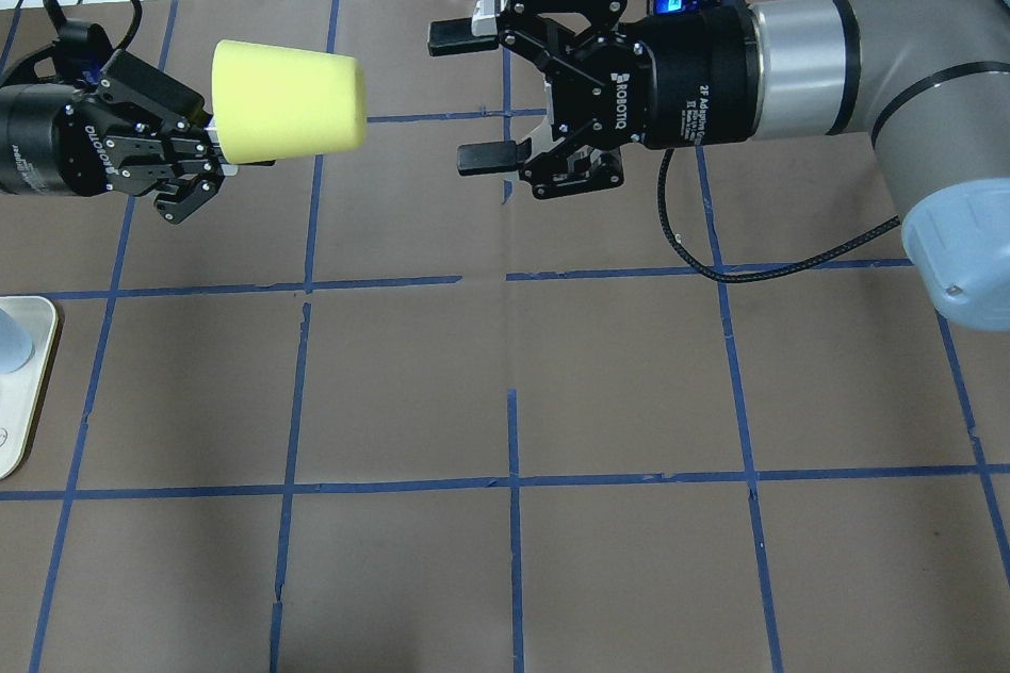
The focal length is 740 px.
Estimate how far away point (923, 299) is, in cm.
84.0
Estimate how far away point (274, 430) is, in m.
0.824
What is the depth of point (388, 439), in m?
0.809
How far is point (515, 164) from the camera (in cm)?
46.8
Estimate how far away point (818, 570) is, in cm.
73.5
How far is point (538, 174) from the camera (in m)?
0.471
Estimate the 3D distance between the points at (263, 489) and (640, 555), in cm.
40.0
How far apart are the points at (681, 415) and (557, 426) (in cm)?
13.4
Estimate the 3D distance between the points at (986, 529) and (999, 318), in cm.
52.5
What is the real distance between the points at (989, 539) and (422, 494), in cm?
56.8
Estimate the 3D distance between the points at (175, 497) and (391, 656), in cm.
28.8
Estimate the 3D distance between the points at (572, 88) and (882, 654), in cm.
63.0
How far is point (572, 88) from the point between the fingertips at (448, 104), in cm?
7.8
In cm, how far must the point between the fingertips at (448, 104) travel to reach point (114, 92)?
20.7
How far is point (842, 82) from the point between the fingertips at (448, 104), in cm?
21.5
